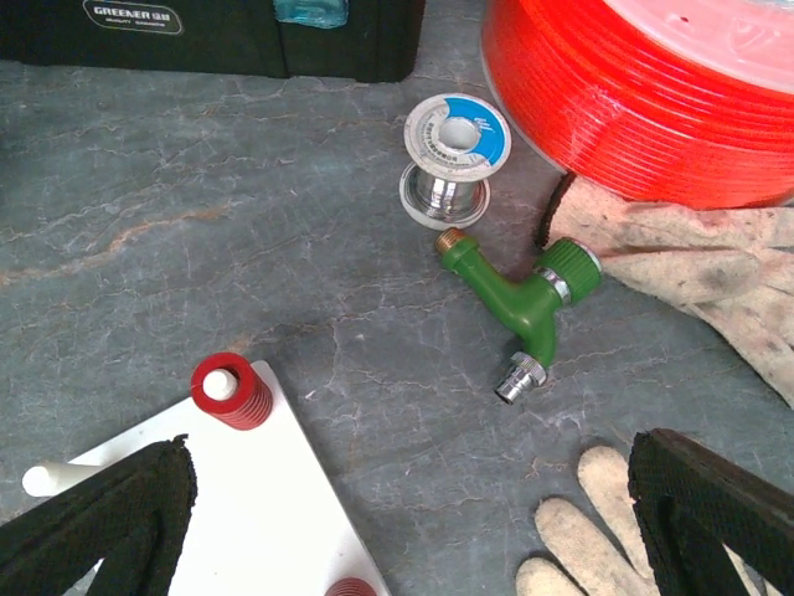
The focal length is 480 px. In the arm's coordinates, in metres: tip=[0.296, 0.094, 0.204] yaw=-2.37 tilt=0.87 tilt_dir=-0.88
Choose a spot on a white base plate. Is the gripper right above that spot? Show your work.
White base plate: pixel (271, 530)
Going straight down, the gripper lands at: (374, 484)
Offset right in the picture ≈ -0.054 m
Offset up in the picture ≈ -0.023 m
Picture right, in the arm's axes = (cos(yaw), sin(yaw)) = (cos(-2.37), sin(-2.37)) = (-0.717, -0.697)
Picture up, in the arm's axes = (-sin(yaw), cos(yaw)) = (0.697, -0.717)
Move = offset right * picture right + offset up * picture up = -0.054 * (-0.717, -0.697) + (-0.023) * (0.697, -0.717) = (0.023, 0.054) m
New position = tip + move = (0.296, 0.094) + (0.023, 0.054) = (0.319, 0.148) m
Length of the move = sqrt(0.023^2 + 0.054^2) = 0.059 m
Lined up (within 0.02 m)? 0.059 >= 0.02, so no
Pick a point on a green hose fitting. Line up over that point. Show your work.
Green hose fitting: pixel (566, 273)
Going straight down, the gripper lands at: (374, 484)
Offset right in the picture ≈ 0.113 m
Offset up in the picture ≈ 0.118 m
Picture right, in the arm's axes = (cos(yaw), sin(yaw)) = (cos(-2.37), sin(-2.37)) = (-0.717, -0.697)
Picture up, in the arm's axes = (-sin(yaw), cos(yaw)) = (0.697, -0.717)
Move = offset right * picture right + offset up * picture up = 0.113 * (-0.717, -0.697) + 0.118 * (0.697, -0.717) = (0.001, -0.163) m
New position = tip + move = (0.296, 0.094) + (0.001, -0.163) = (0.297, -0.069) m
Length of the move = sqrt(0.001^2 + (-0.163)^2) = 0.163 m
Lined up already (within 0.02 m)? 0.163 >= 0.02, so no
